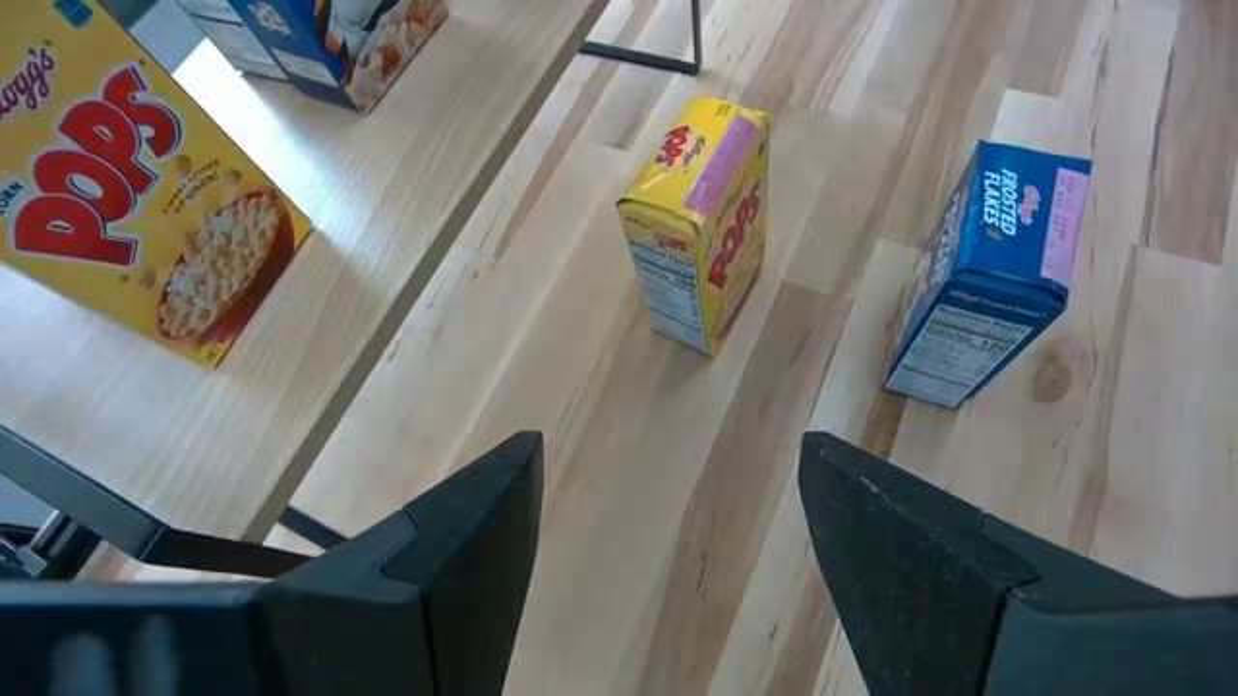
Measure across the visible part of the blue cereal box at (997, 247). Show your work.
Physical size ≈ 12.2 cm
Endpoints: (963, 400), (1020, 150)
Size in the image = √((1020 − 963)² + (400 − 150)²) = 256 px
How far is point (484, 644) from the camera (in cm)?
7.6
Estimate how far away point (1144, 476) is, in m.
0.31
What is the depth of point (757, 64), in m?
0.46
